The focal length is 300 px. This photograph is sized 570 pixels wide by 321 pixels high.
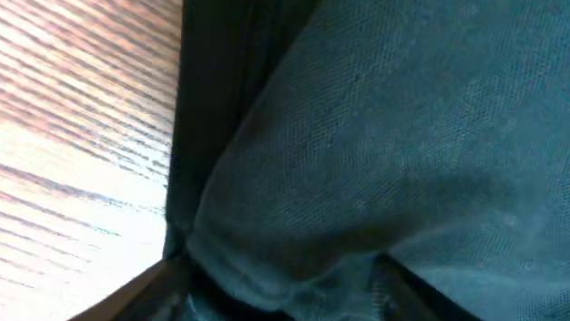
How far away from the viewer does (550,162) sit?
0.08 metres

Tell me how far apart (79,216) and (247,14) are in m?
0.08

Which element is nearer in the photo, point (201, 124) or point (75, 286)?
point (201, 124)

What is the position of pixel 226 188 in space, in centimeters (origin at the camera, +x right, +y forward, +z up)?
(-1.6, 8.2, -0.8)

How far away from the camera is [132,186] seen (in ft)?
0.28

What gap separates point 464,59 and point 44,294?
151mm

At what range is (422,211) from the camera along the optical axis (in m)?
0.09

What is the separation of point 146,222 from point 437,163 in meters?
0.09

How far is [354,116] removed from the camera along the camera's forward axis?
0.07m

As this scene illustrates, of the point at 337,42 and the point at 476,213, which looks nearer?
the point at 337,42

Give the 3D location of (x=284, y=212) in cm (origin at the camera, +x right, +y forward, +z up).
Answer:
(0.0, 8.4, -1.5)

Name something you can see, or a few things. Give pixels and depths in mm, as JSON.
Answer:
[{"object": "rolled hem", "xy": [261, 289], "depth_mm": 98}]

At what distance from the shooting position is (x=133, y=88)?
0.240ft

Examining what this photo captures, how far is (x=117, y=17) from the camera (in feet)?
0.22

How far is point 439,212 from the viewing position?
8.6 centimetres

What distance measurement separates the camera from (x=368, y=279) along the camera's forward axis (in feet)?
0.32

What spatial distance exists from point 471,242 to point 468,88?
49mm
